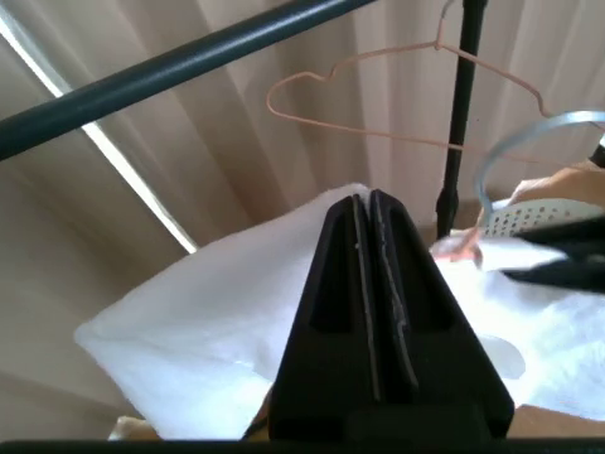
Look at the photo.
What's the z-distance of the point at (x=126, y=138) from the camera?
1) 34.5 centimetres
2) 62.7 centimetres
2
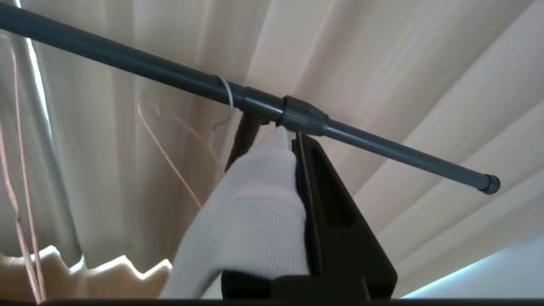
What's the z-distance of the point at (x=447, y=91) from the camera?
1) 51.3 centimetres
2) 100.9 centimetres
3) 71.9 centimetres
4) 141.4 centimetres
1
